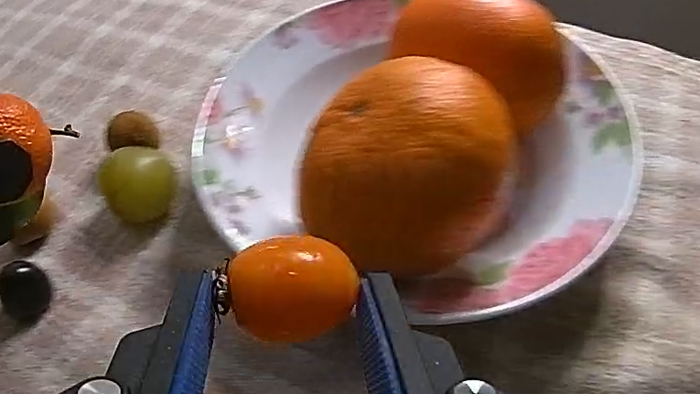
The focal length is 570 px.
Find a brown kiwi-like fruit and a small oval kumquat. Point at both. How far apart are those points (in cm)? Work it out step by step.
Brown kiwi-like fruit: pixel (132, 128), depth ≈ 25.6 cm
Small oval kumquat: pixel (293, 288), depth ≈ 11.4 cm
Gap in the image plane ≈ 8.0 cm
Depth gap = 25.6 - 11.4 = 14.2 cm
Straight-line distance = √(gap in the image plane² + depth gap²) = √(8.0² + 14.2²) = 16.3 cm
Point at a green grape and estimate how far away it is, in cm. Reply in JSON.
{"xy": [137, 184], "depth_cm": 22.9}
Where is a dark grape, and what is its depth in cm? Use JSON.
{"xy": [24, 290], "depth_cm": 20.4}
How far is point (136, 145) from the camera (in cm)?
25.6
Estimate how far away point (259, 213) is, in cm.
20.7
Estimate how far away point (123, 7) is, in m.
0.377
